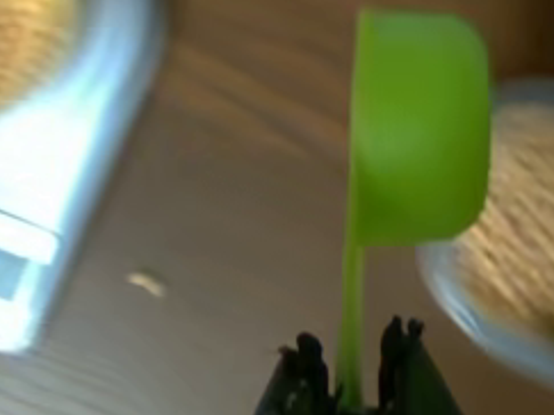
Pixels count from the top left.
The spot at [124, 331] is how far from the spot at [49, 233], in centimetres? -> 6.2cm
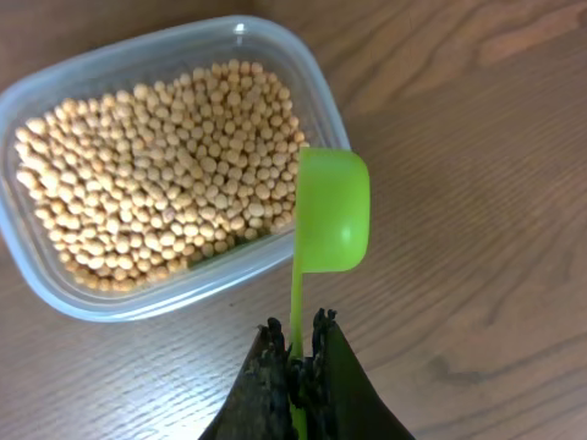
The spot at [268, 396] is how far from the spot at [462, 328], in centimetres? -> 26.3cm
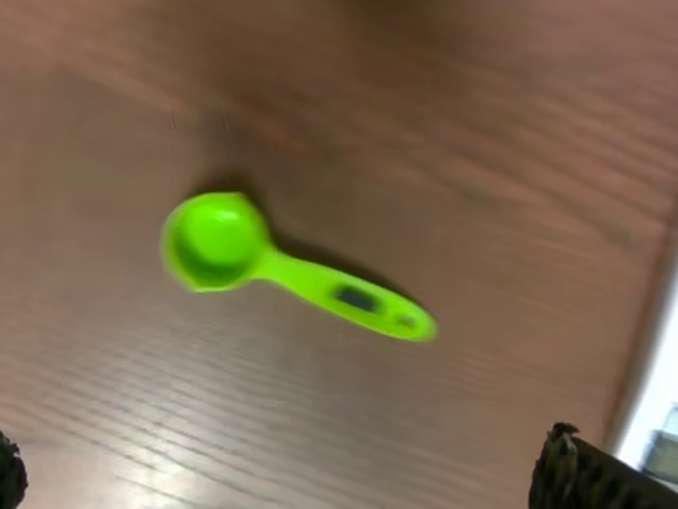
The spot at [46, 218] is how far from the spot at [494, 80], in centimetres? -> 24.5cm
